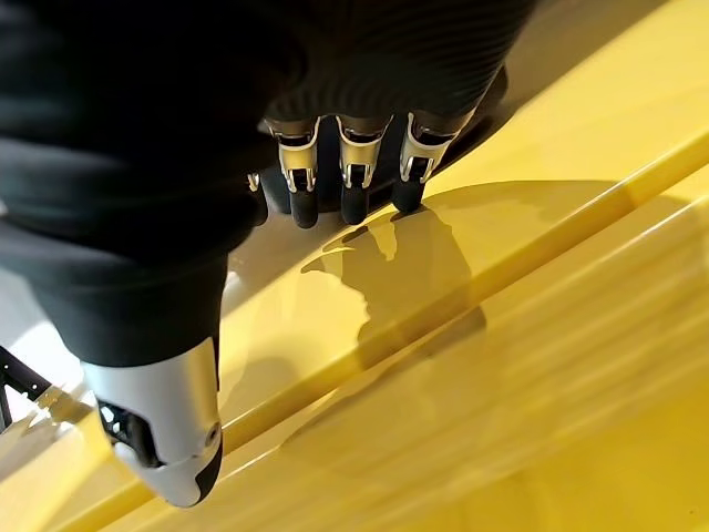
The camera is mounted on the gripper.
1. Give me the depth of point (576, 409). (in cm) Digits only.
10.5
2. Measure point (686, 251) to point (665, 295), straight line. (in cm) Digits only.
1.2
3. Camera distance of point (332, 293), in cm? Digits only.
14.8
4. Point (635, 270) — depth, in cm? Digits only.
8.9
5. Which one is farther, camera-wise: point (154, 457) or point (427, 172)?
point (427, 172)
6. what depth is point (665, 295) at
(in cm) Digits only.
9.0
7. How much distance separates the camera from point (686, 251), in cm? Digits only.
8.6
8. Next, the distance between point (332, 293) and point (427, 172). (in cm) Digits only.
6.5
